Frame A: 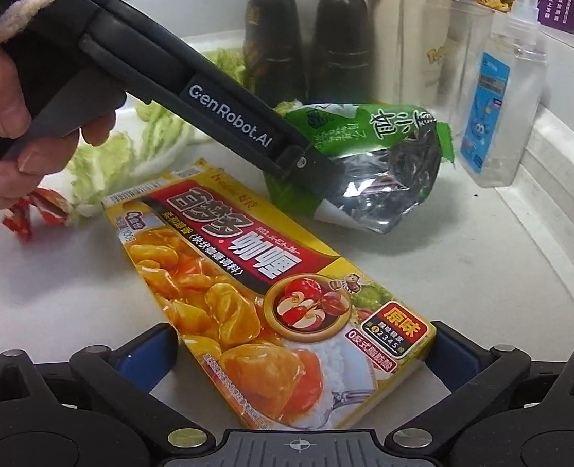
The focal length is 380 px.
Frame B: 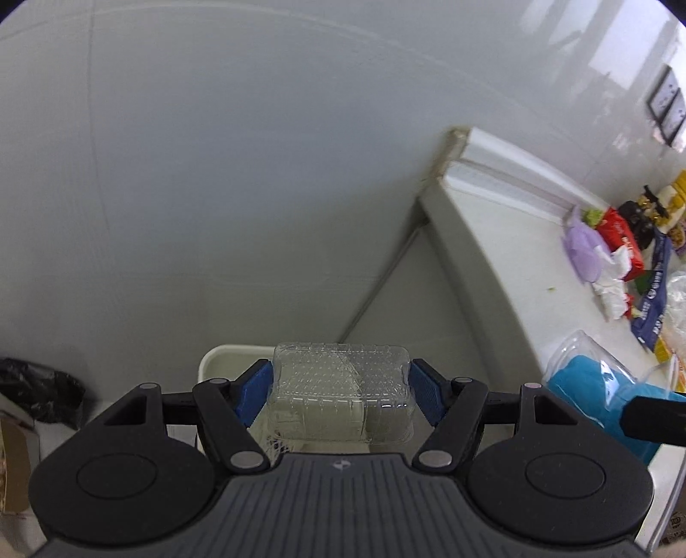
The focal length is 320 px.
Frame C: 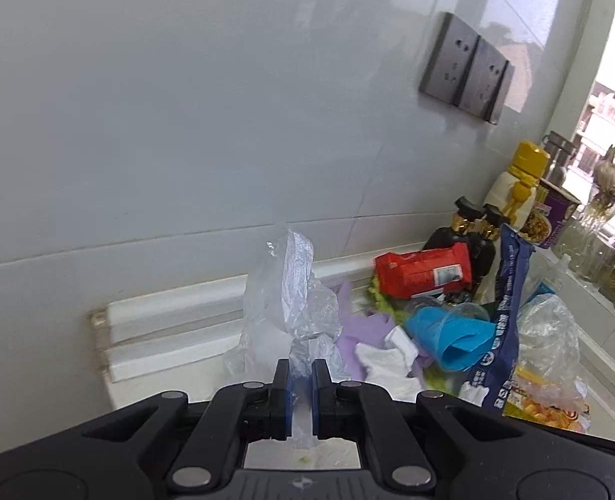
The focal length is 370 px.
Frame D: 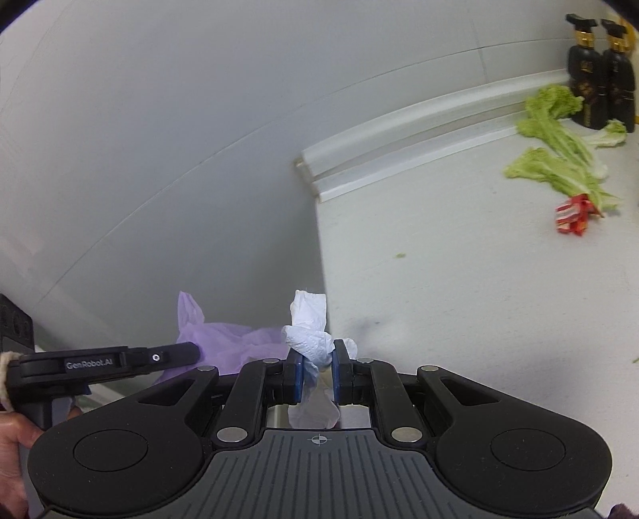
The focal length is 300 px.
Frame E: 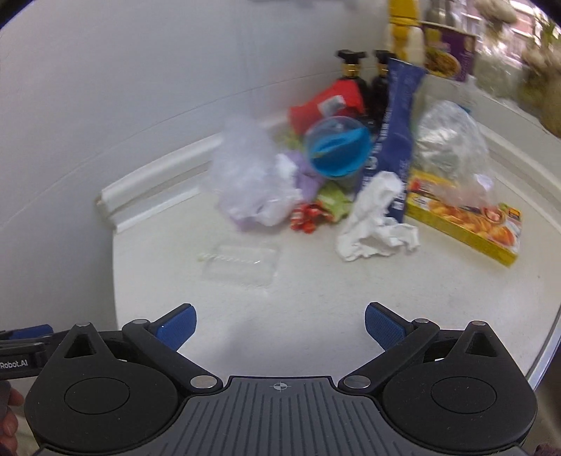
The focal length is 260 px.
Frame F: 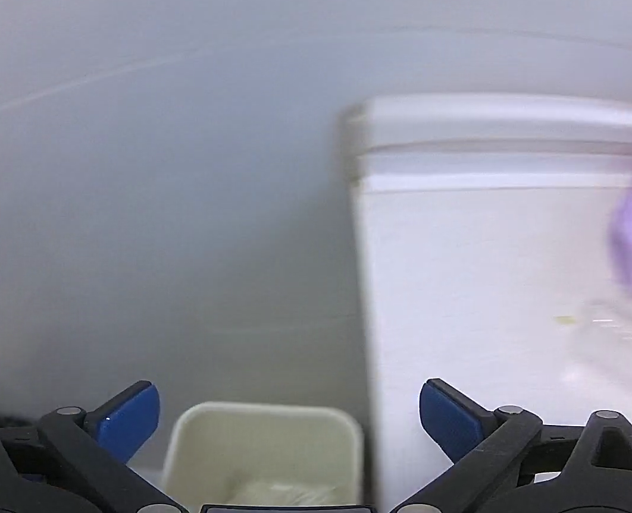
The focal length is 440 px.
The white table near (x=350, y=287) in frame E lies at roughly twenty-two centimetres from the camera.
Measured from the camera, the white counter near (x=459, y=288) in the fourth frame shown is twenty centimetres away.
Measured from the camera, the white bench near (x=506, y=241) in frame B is twenty-six centimetres away.
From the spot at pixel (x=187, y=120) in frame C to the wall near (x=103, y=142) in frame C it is five centimetres.
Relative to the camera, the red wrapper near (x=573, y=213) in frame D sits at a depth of seventeen centimetres.
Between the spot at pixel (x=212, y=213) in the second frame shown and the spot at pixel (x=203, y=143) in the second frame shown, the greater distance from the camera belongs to the spot at pixel (x=212, y=213) in the second frame shown.
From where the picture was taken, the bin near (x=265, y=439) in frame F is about fifty-one centimetres away.
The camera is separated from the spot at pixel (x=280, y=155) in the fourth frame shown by thirty-two centimetres.
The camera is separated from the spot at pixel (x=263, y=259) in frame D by forty-three centimetres.
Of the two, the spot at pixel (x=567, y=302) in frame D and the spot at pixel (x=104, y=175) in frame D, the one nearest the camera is the spot at pixel (x=567, y=302) in frame D.
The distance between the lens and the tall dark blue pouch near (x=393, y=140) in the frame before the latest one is twenty-five centimetres.
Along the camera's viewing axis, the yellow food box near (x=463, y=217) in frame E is twenty-three centimetres out.
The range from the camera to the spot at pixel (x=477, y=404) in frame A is six centimetres.
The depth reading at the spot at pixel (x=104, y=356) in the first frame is nine centimetres.
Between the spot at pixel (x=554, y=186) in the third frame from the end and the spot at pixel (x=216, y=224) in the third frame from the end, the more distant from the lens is the spot at pixel (x=216, y=224) in the third frame from the end.
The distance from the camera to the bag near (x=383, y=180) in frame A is sixteen centimetres.
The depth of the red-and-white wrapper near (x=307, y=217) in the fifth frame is twenty-six centimetres.
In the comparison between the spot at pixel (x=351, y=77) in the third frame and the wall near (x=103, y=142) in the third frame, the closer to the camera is the wall near (x=103, y=142) in the third frame.
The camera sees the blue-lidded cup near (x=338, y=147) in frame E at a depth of twenty-five centimetres.
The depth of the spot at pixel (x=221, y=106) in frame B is twenty centimetres.
